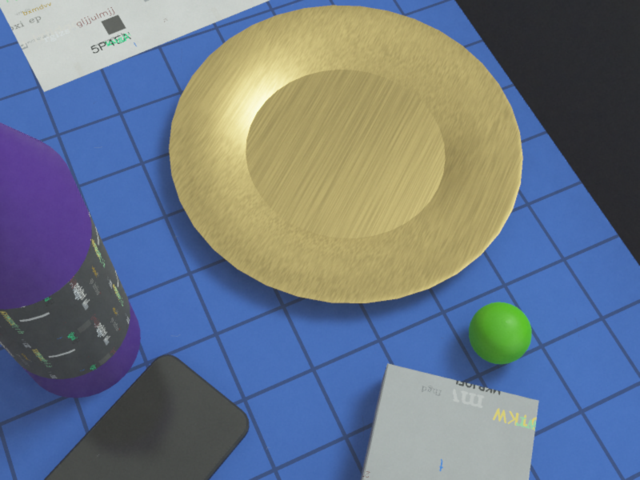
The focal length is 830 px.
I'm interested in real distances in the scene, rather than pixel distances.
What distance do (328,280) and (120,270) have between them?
0.470 feet

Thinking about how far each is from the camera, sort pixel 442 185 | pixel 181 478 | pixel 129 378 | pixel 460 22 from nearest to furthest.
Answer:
1. pixel 181 478
2. pixel 129 378
3. pixel 442 185
4. pixel 460 22

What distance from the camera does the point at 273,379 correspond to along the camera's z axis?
53.4cm

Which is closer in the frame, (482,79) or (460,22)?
(482,79)

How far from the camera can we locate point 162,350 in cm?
54.1

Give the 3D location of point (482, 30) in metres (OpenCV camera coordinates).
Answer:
(0.223, -0.288, 1.135)

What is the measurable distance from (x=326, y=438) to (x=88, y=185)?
0.815 ft

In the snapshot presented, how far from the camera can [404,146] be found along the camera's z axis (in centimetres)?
61.4

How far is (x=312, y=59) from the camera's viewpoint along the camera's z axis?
643 mm

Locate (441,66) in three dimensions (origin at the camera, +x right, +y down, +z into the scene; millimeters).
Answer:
(94, -134, 638)

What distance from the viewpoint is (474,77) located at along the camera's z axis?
631 mm

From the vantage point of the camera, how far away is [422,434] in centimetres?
49.0

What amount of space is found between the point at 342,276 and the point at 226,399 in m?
0.11

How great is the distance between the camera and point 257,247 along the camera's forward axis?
1.845ft

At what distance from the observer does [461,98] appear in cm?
62.6

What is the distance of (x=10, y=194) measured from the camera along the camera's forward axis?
1.124 feet

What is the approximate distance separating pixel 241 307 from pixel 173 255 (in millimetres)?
62

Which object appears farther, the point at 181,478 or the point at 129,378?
the point at 129,378

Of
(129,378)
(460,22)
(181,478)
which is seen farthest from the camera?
(460,22)

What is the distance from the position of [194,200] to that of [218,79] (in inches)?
4.18

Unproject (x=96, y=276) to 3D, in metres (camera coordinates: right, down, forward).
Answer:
(-0.115, 0.019, 0.426)

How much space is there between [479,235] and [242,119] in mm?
195
